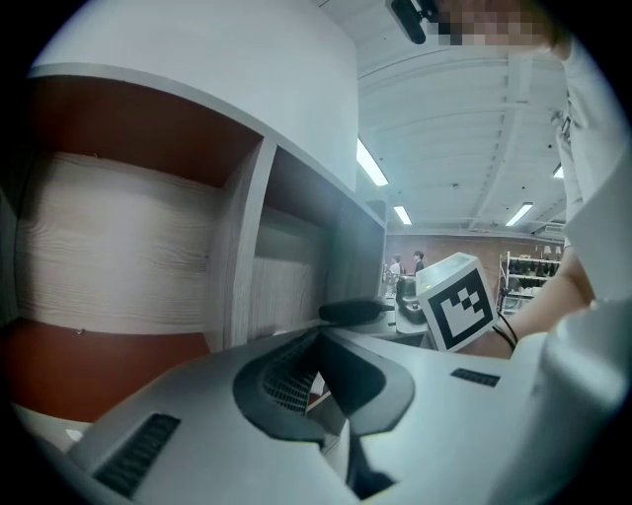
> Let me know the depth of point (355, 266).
31.3 centimeters
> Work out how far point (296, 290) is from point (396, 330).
21.0 centimeters
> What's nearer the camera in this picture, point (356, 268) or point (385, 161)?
point (356, 268)
